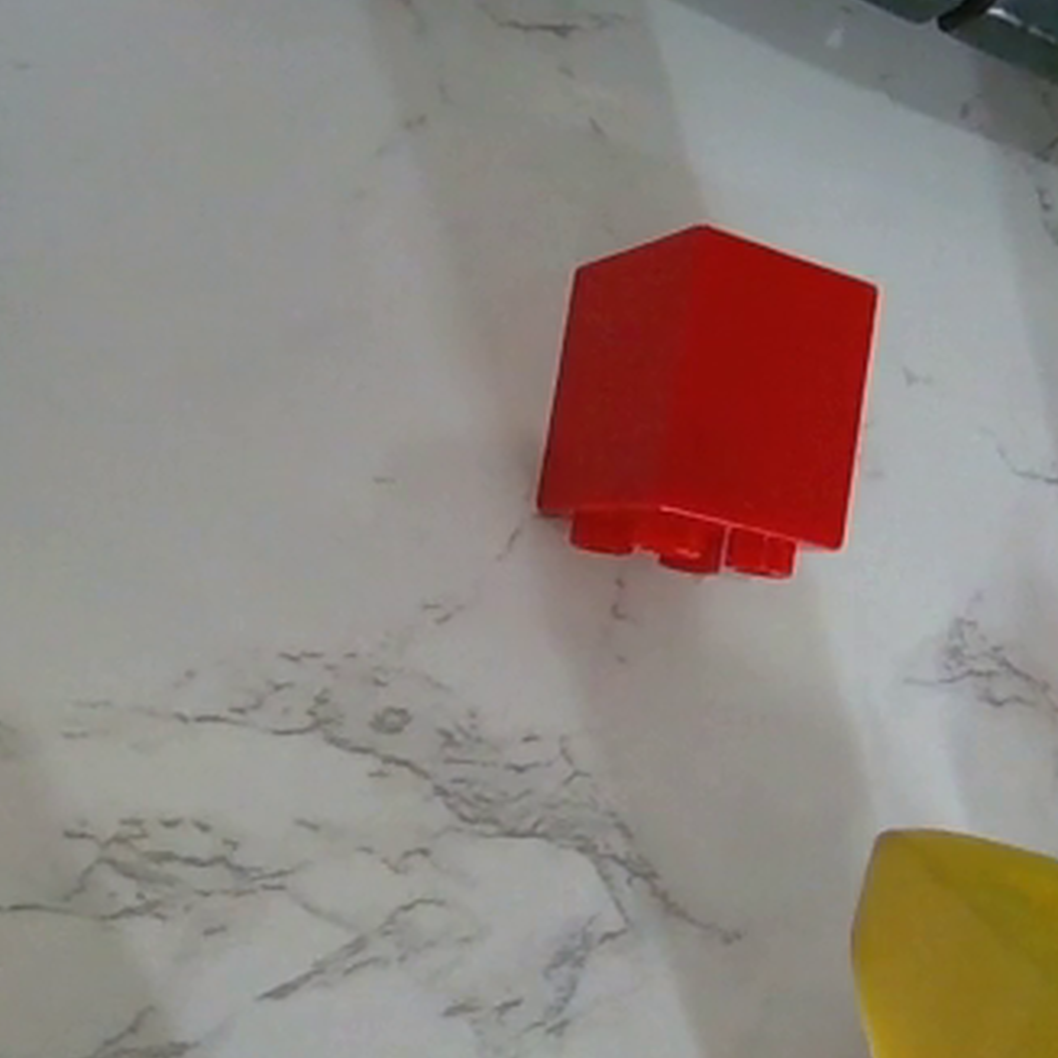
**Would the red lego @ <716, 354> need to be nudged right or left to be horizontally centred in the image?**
left

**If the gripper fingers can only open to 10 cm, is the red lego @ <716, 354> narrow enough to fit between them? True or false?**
true

